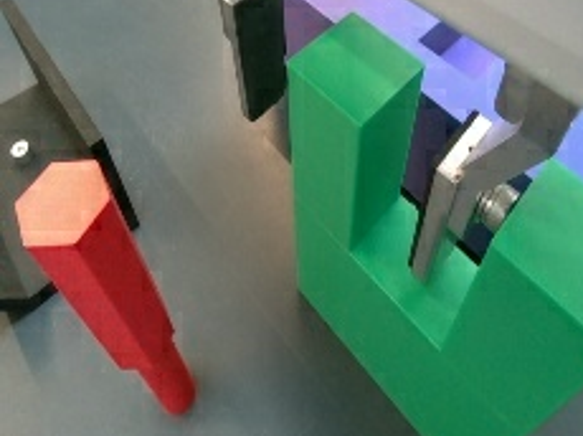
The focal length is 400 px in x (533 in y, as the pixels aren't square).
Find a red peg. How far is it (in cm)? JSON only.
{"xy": [69, 219], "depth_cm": 9.2}
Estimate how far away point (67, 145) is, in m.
0.232
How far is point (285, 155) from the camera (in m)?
0.239
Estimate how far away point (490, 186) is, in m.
0.102
